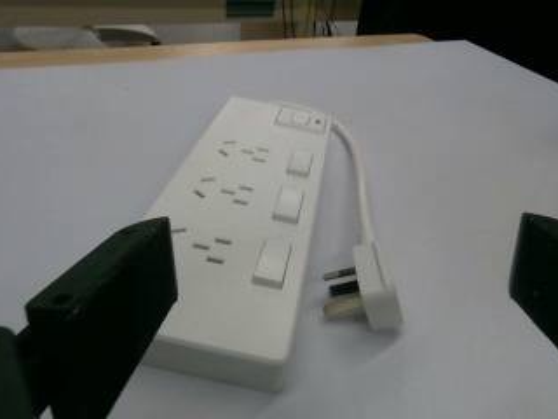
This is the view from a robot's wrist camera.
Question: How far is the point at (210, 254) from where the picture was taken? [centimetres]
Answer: 18.2 centimetres

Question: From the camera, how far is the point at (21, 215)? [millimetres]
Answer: 223 millimetres

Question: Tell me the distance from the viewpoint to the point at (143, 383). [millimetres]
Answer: 160 millimetres

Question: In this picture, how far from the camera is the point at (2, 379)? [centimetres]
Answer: 5.2 centimetres

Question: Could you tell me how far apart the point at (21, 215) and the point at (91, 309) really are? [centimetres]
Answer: 19.4 centimetres

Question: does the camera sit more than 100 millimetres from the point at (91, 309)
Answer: no

